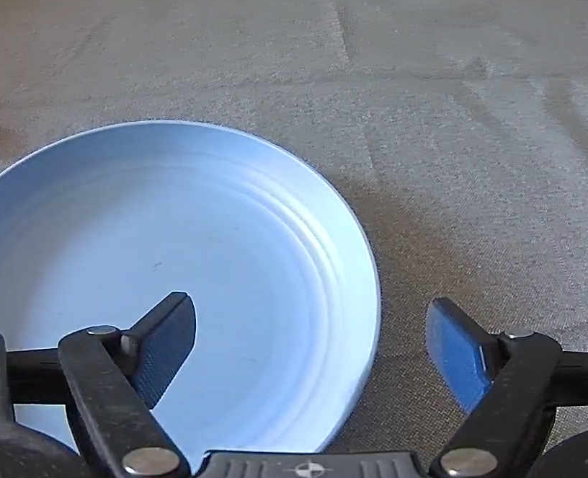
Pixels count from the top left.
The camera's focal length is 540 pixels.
**Question:** At what distance from the camera does pixel (x=90, y=14) appear? Roughly is fine. Reply in plain English.
**Answer:** From the lens, pixel (x=90, y=14) is about 39 cm away.

**Question:** Please report the distance between the lens and pixel (x=393, y=120). Roughly is fine. Reply in plain English.
**Answer:** From where the picture was taken, pixel (x=393, y=120) is about 31 cm away.

**Question:** From the camera, how far is pixel (x=326, y=137)? Roughly is fine. Reply in plain English.
**Answer:** The range from the camera to pixel (x=326, y=137) is 30 cm.

**Question:** Can you tell me whether pixel (x=109, y=369) or pixel (x=283, y=83) is closer to the camera? Reply in plain English.
**Answer:** Of pixel (x=109, y=369) and pixel (x=283, y=83), the camera is closer to pixel (x=109, y=369).

